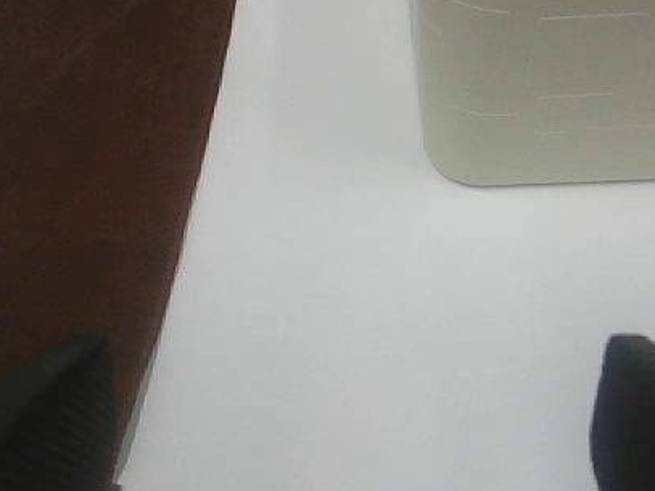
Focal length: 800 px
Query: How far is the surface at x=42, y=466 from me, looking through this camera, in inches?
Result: 3.9 inches
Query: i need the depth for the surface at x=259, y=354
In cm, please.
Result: 39.8 centimetres
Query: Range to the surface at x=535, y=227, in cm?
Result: 43.4 centimetres
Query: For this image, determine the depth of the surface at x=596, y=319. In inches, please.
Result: 15.8 inches
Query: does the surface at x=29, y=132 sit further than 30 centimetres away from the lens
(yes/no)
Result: yes
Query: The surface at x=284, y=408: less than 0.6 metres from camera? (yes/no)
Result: yes
